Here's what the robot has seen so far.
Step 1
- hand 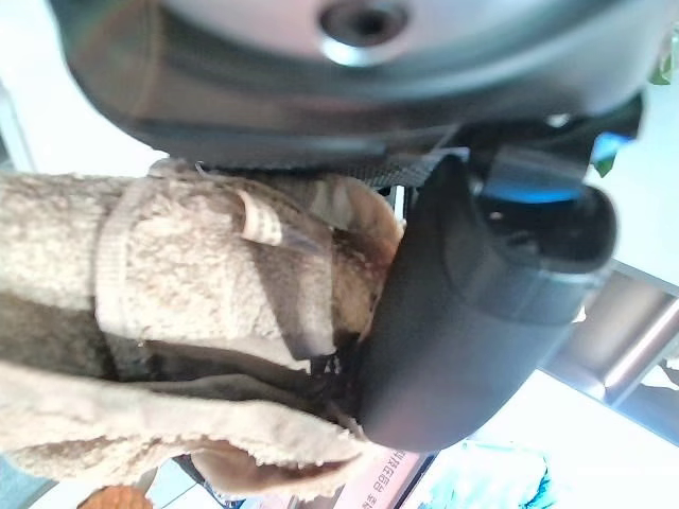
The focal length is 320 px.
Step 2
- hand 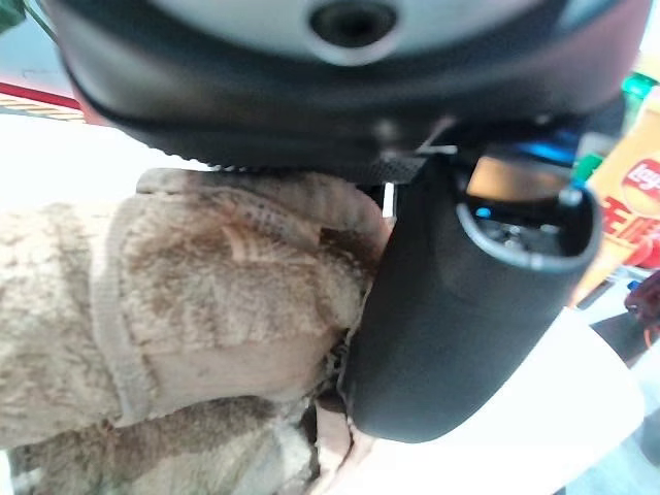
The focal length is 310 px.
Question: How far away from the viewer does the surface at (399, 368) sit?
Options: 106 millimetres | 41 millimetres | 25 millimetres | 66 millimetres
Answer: 66 millimetres

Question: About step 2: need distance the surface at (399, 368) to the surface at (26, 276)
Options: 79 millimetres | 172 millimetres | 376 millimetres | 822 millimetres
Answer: 79 millimetres

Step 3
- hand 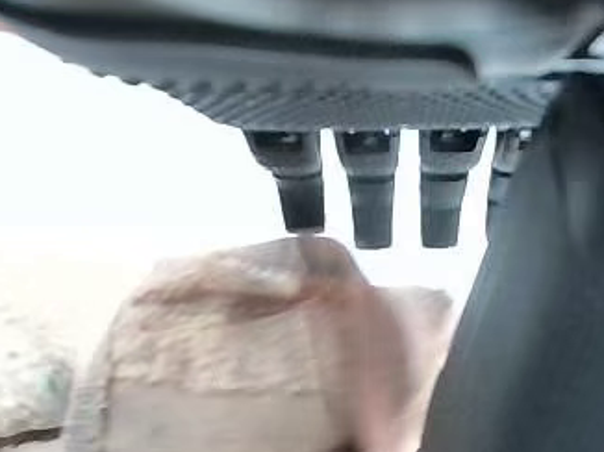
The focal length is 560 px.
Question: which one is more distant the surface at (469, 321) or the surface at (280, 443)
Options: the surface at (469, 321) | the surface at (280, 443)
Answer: the surface at (280, 443)

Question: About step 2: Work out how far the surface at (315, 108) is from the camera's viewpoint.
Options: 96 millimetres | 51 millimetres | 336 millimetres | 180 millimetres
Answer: 51 millimetres

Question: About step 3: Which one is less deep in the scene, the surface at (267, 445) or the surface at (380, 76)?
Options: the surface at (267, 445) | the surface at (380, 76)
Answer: the surface at (380, 76)

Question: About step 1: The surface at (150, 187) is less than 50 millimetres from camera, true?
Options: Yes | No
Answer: No

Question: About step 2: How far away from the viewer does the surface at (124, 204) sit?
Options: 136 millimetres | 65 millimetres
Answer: 65 millimetres

